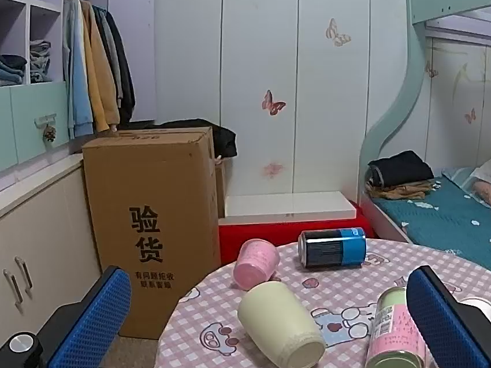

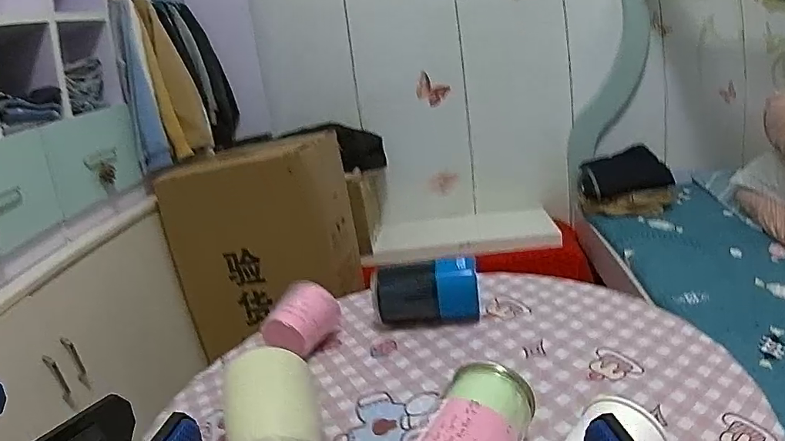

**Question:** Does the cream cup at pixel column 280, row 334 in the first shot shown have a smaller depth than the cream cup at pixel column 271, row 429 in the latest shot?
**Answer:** No.

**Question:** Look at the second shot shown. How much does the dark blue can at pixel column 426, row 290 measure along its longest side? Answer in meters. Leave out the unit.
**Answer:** 0.108

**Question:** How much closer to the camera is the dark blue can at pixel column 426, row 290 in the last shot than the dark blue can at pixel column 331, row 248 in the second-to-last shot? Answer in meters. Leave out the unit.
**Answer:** 0.093

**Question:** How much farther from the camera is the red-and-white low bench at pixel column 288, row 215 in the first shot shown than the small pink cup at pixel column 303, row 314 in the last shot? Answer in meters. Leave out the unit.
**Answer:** 1.171

